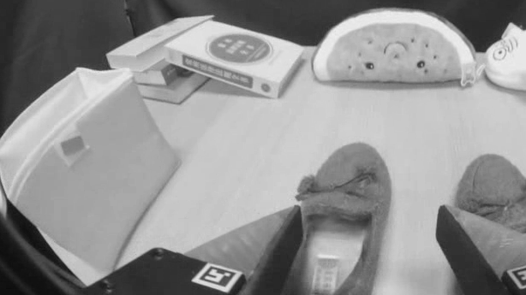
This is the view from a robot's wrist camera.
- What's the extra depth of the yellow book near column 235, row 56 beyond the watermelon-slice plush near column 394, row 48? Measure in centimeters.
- 14 cm
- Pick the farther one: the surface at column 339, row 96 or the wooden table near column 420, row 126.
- the surface at column 339, row 96
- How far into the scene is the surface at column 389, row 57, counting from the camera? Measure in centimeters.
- 40 cm
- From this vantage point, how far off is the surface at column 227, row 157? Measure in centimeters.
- 41 cm
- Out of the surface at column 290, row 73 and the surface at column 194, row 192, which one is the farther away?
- the surface at column 290, row 73
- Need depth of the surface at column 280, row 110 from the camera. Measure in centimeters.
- 48 cm
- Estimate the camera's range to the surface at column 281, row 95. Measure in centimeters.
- 52 cm
